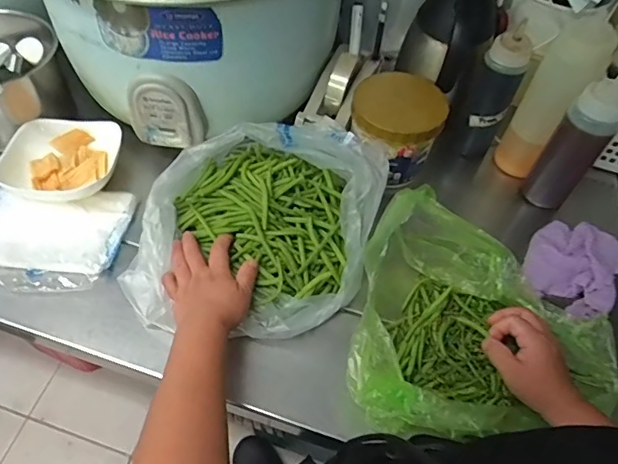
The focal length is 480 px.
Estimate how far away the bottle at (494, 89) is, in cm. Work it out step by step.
Opposite edges: (524, 21), (461, 155)
Physical span ≈ 20.7 cm
Span in pixels = √((524 − 461)² + (155 − 21)²) = 148 px
Distance from the camera = focal length × physical span ÷ span in pixels = 480 × 20.7 ÷ 148 = 67.1 cm
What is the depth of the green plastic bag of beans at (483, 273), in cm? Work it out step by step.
Opposite edges: (348, 354), (616, 354)
Physical span ≈ 28.0 cm
Span in pixels = 616 − 348 = 268 px
Distance from the camera = focal length × physical span ÷ span in pixels = 480 × 28.0 ÷ 268 = 50.1 cm
